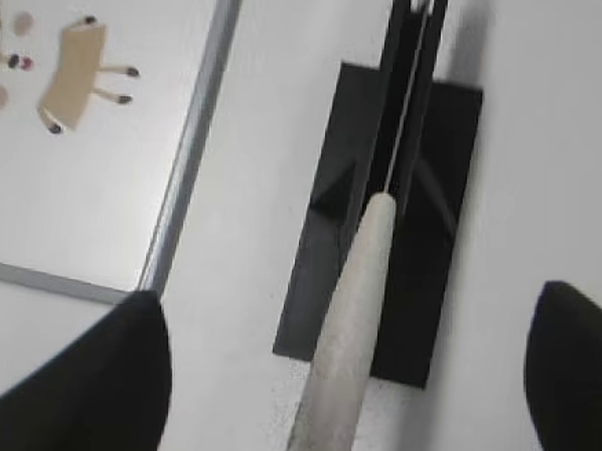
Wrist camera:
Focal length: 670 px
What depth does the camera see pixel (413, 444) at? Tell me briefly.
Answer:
The distance between the lens and pixel (413, 444) is 329 mm.
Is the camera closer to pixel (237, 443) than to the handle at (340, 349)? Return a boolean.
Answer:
False
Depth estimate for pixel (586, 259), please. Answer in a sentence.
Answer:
In this image, the depth of pixel (586, 259) is roughly 332 mm.
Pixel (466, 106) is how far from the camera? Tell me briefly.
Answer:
The camera depth at pixel (466, 106) is 345 mm.
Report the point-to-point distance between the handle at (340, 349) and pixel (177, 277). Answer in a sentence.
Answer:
The distance from the handle at (340, 349) to pixel (177, 277) is 171 mm.
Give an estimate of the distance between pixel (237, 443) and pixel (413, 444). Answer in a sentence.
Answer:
The vector from pixel (237, 443) to pixel (413, 444) has a length of 86 mm.
